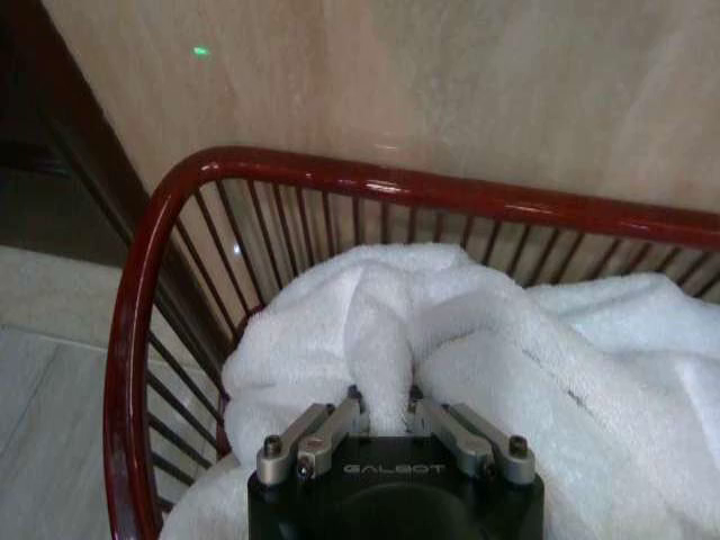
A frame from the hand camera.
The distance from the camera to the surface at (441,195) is 21.9 centimeters.
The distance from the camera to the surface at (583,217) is 21.2 centimeters.
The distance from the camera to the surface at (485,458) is 12.1 centimeters.
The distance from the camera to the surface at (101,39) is 22.0 centimeters.
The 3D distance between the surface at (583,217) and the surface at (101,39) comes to 30.1 centimeters.
